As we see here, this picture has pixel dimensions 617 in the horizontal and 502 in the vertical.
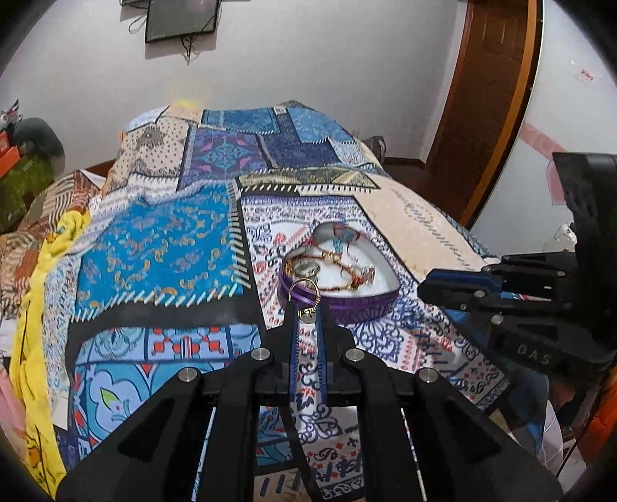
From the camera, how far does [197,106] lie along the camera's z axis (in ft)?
3.643

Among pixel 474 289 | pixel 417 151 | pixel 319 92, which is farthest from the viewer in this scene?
pixel 417 151

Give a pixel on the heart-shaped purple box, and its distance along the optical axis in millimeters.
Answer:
(358, 304), 173 millimeters

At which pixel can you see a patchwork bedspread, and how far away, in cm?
(162, 239), 23.0 cm

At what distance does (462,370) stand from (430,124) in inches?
91.75

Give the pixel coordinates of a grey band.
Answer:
[309,268]

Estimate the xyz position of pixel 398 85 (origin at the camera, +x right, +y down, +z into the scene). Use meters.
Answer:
(0.703, -1.276, 1.442)

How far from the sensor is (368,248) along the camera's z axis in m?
0.226

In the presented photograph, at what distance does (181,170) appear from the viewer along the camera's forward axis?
45.7 centimetres

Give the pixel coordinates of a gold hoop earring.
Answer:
(305, 294)

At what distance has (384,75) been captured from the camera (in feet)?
4.428

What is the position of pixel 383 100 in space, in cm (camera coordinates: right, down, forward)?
(57.8, -114.3, 151.5)

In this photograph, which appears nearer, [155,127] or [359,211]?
[359,211]

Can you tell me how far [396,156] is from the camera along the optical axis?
1989 millimetres

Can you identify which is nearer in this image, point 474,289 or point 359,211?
point 474,289

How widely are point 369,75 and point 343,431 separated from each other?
6.089 feet

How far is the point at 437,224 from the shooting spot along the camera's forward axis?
13.72 inches

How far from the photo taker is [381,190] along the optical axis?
1.318ft

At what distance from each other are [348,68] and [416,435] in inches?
69.36

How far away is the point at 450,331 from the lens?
18.4 centimetres

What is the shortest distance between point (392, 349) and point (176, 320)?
178 mm
